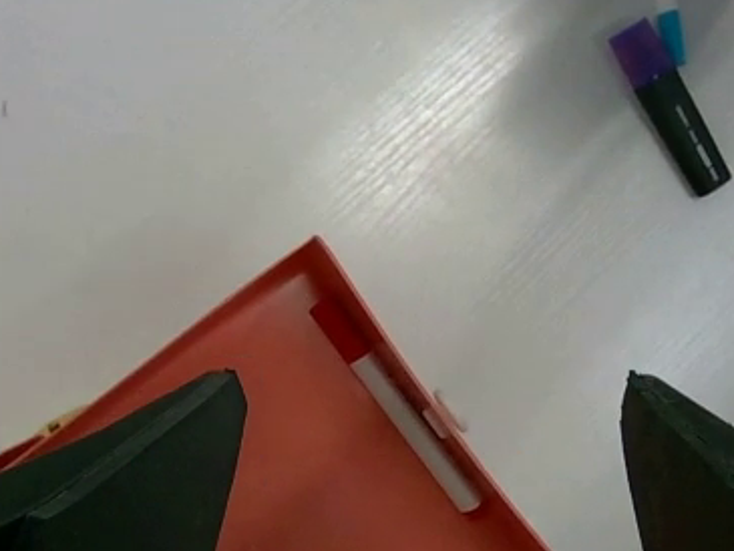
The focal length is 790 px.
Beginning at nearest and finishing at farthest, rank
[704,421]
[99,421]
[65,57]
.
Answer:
[704,421] → [99,421] → [65,57]

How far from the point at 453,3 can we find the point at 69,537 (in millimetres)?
392

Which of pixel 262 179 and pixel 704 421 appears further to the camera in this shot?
pixel 262 179

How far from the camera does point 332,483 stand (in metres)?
0.350

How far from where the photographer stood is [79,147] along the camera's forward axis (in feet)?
1.361

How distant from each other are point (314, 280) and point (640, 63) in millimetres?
224

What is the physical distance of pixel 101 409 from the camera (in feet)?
1.046

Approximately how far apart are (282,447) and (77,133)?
0.633ft

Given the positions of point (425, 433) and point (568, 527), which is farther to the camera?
point (568, 527)

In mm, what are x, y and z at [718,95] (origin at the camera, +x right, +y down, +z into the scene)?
(205, -106, 442)

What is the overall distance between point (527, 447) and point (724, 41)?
263mm

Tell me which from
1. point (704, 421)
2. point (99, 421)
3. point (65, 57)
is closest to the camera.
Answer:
point (704, 421)

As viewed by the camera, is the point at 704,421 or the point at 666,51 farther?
the point at 666,51

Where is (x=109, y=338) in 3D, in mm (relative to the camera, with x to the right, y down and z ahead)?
(-129, 32, 415)

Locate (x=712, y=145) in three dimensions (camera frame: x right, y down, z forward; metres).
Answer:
(0.197, -0.074, 0.431)

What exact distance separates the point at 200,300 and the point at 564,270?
19.7 centimetres

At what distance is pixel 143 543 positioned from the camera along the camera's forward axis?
109 mm

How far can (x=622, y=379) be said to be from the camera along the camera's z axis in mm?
436

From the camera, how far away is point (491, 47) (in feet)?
1.415

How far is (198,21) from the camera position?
420 millimetres

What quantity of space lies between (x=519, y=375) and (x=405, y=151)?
138mm

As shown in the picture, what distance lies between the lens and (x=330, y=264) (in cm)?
30.0

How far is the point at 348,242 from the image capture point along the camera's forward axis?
424mm
